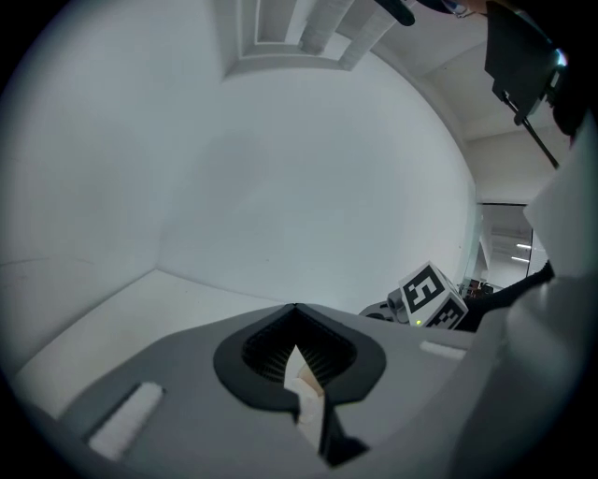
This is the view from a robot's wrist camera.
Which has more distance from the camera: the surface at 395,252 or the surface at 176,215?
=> the surface at 395,252
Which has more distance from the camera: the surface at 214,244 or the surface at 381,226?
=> the surface at 381,226
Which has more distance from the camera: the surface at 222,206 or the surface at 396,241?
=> the surface at 396,241
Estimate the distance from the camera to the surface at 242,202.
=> 45.5cm
